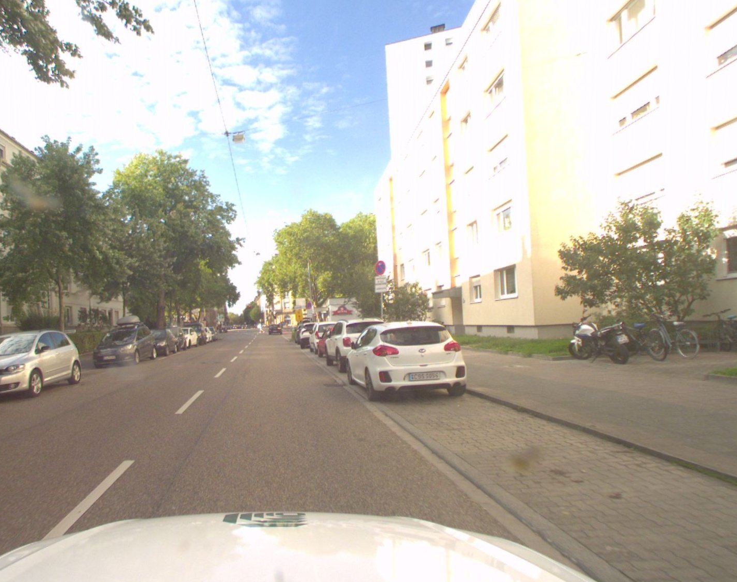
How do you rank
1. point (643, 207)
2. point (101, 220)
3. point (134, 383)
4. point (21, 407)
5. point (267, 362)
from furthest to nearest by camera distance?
point (101, 220) > point (267, 362) > point (643, 207) > point (134, 383) > point (21, 407)

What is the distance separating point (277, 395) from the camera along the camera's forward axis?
1027cm

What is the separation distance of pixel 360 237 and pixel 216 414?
73.2m

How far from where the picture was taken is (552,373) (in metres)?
12.3

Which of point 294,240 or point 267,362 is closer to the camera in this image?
point 267,362

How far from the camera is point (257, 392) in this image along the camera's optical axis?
1056 cm

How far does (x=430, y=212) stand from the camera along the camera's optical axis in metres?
36.2

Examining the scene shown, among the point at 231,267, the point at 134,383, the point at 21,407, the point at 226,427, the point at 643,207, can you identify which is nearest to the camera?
the point at 226,427

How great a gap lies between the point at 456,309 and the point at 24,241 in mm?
23526

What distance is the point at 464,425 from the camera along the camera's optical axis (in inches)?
287

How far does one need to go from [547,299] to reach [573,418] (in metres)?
14.6

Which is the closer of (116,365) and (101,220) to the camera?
(116,365)

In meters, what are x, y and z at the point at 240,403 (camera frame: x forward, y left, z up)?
(9.09, 2.42, -2.09)

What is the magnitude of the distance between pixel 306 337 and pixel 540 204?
46.3 ft

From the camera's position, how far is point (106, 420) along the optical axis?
7.11 metres

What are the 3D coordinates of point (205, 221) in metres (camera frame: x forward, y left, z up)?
(42.34, 14.30, 6.05)

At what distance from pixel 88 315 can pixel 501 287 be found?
3465 centimetres

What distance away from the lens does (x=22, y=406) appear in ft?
28.3

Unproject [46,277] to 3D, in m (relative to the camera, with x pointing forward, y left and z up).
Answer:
(19.73, 14.09, 0.66)

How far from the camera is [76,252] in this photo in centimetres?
2117

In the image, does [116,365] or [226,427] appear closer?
[226,427]

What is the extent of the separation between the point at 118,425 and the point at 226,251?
3832 cm

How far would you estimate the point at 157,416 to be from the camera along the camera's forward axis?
755 cm
